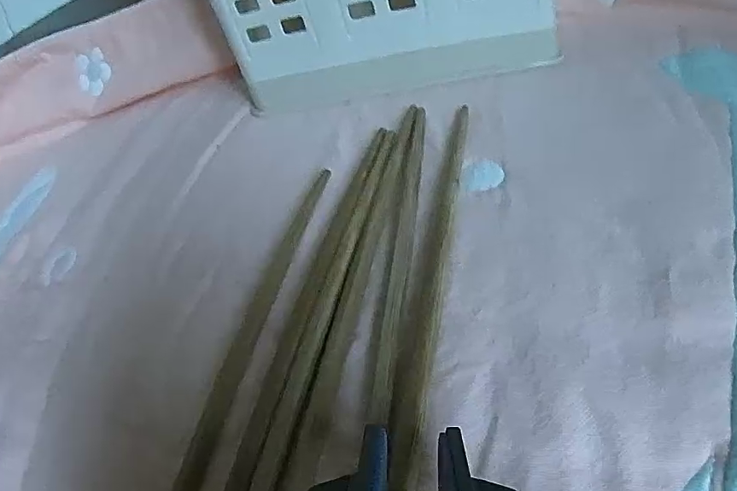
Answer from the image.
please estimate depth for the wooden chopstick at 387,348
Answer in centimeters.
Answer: The camera sees the wooden chopstick at 387,348 at a depth of 16.8 centimeters.
